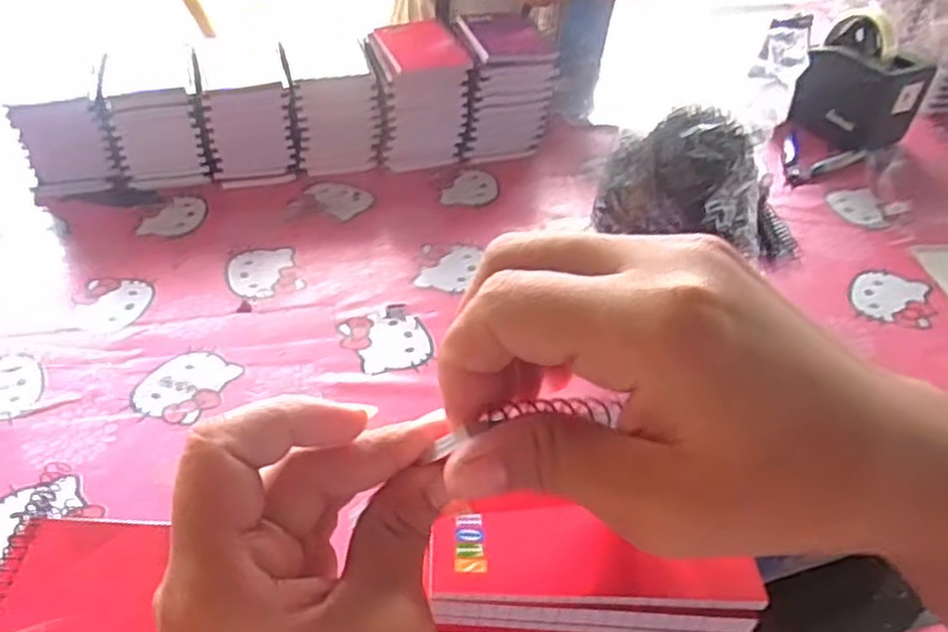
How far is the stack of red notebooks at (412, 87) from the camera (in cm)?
84.0
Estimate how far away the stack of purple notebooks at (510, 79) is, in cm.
85.5
